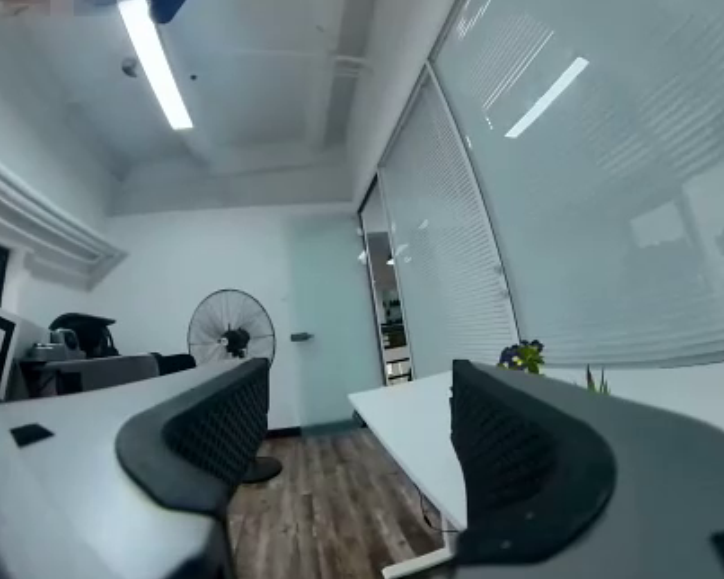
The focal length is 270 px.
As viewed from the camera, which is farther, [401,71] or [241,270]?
[241,270]

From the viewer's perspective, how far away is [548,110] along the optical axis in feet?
2.037

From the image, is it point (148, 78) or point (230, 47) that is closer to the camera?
point (148, 78)

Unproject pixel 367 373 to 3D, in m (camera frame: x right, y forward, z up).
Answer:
(0.057, 2.832, -0.864)

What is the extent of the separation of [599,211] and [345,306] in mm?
2444

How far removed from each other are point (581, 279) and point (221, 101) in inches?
124.76

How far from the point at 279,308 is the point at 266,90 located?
2.249 m

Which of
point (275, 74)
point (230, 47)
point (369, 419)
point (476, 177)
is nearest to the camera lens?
point (369, 419)

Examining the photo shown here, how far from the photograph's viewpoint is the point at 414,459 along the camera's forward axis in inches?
19.40

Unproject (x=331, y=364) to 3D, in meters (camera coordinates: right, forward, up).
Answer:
(-0.302, 2.764, -0.756)

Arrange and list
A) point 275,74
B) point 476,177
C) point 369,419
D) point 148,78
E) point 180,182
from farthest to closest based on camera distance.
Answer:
point 180,182, point 275,74, point 148,78, point 476,177, point 369,419

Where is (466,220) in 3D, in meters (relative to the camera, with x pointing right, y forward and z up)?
(0.485, 1.178, 0.306)

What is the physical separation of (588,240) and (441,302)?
0.932 m

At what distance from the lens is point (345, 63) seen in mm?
1928

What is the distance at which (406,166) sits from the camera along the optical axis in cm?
167.1

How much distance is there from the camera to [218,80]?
188.5 cm

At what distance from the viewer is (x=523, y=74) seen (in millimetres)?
651

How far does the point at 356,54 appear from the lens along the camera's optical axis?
1.988m

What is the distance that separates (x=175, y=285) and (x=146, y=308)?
40.9 centimetres

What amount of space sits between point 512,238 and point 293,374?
2.376 m

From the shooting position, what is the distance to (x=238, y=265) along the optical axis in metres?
2.680

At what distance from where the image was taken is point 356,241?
9.700ft

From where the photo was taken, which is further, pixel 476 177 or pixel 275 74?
pixel 275 74
